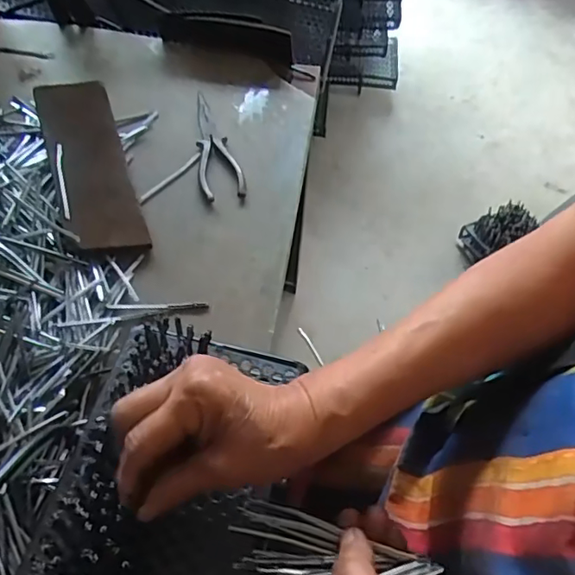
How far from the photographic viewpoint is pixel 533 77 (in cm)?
153.0

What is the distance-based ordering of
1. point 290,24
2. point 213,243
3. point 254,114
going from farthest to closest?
point 290,24, point 254,114, point 213,243

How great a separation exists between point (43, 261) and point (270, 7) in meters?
0.561

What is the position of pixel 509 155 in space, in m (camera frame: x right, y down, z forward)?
(0.563, -0.334, 1.402)

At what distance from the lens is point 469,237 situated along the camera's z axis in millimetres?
1184

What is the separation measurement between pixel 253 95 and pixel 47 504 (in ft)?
1.717

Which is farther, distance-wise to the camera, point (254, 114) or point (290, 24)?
point (290, 24)

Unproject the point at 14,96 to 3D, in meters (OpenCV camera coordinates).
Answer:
(-0.353, -0.247, 0.715)

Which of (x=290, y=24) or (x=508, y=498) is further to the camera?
(x=290, y=24)

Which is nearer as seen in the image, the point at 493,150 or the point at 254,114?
the point at 254,114

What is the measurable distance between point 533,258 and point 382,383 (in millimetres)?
120

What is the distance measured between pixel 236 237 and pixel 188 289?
0.080 metres

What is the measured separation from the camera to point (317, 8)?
883mm

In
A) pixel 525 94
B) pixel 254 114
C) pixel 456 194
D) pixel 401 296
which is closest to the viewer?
pixel 254 114

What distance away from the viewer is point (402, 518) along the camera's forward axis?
1.312ft

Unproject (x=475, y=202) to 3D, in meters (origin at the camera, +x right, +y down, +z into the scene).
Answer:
(0.435, -0.197, 1.283)

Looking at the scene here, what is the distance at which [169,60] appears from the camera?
770 millimetres

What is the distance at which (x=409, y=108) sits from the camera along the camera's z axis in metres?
1.457

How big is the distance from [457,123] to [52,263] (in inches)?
46.84

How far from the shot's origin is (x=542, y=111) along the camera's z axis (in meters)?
1.455

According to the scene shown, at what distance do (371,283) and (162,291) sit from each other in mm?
687

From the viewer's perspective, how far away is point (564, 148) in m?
1.388

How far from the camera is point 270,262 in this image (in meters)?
0.586
